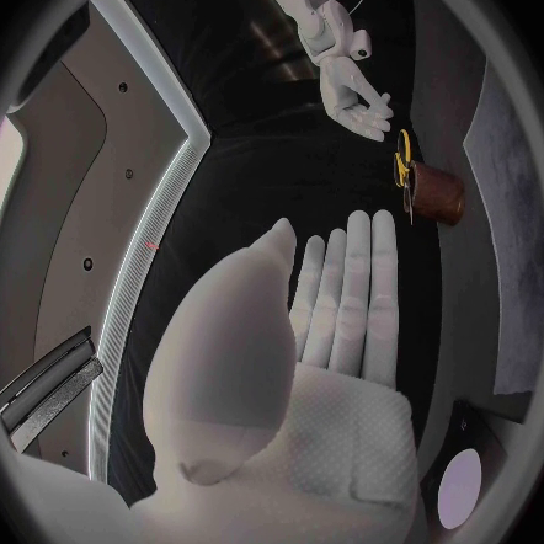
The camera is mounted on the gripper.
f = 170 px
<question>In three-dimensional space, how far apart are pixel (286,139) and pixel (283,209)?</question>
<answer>520 mm</answer>
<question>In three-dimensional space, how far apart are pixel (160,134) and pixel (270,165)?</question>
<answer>1023 mm</answer>
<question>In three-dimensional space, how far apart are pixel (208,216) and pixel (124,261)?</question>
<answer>835 mm</answer>
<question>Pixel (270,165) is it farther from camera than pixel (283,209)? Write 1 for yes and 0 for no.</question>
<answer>1</answer>
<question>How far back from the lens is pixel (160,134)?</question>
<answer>1067 mm</answer>
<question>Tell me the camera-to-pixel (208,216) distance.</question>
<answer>1103 mm</answer>
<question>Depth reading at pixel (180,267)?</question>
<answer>1063 mm</answer>
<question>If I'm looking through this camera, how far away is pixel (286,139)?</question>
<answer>1052 mm</answer>
